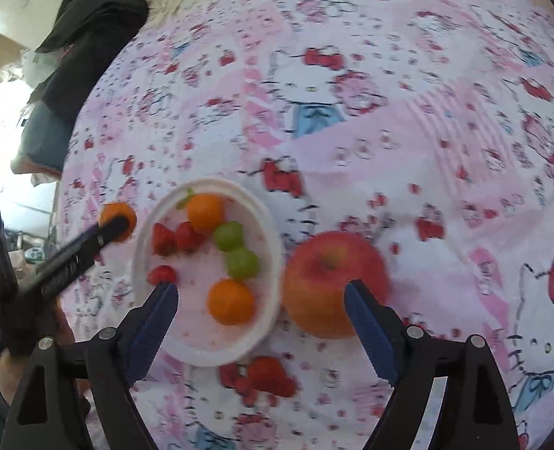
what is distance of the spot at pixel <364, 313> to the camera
9.1 centimetres from the camera.
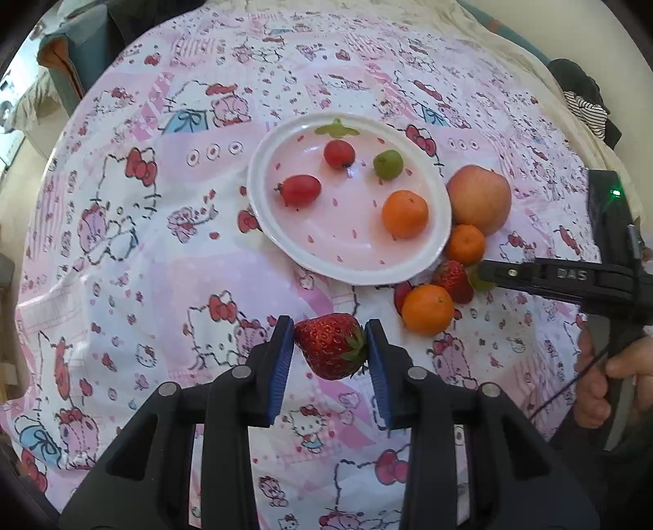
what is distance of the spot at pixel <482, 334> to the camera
20.2 centimetres from the camera.
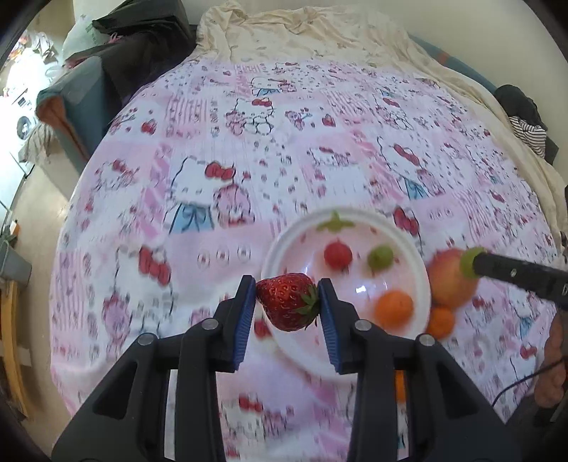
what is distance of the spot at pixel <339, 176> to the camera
30.0 centimetres from the camera.
